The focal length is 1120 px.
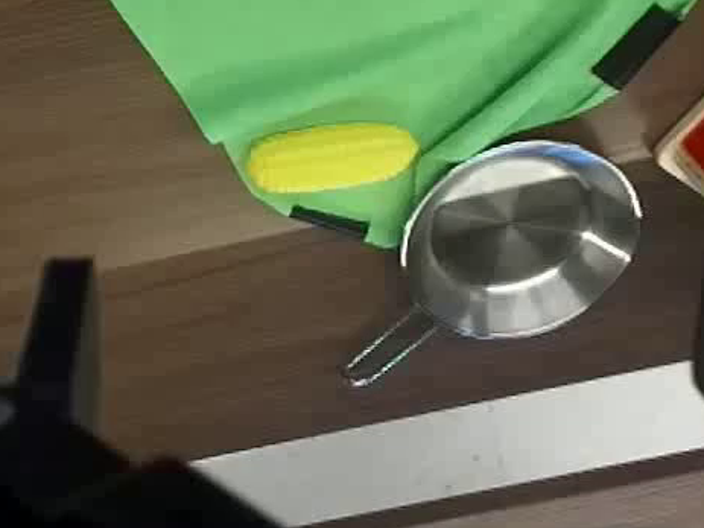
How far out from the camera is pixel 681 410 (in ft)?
5.88

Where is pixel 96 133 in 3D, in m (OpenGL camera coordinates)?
(-0.144, 0.073, -0.612)

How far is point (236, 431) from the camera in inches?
30.14

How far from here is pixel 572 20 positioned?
617mm

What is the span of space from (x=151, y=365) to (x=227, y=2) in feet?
0.85

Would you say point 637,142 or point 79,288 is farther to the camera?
point 637,142

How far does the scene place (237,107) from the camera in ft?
2.02

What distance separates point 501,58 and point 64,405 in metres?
0.53

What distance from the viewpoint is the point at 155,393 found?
2.414ft

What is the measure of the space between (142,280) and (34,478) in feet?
1.92

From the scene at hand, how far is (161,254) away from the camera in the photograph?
669 mm

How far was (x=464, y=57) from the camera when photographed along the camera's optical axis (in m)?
0.62

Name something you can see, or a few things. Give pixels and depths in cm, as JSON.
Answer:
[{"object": "pan", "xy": [519, 236], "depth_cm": 70.5}]

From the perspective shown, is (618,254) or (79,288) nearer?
(79,288)

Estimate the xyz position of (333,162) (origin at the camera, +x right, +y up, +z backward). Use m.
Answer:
(-0.011, 0.059, -0.638)

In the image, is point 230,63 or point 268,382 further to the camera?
point 268,382

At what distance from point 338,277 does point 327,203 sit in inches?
2.18

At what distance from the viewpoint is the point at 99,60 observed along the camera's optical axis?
586 millimetres
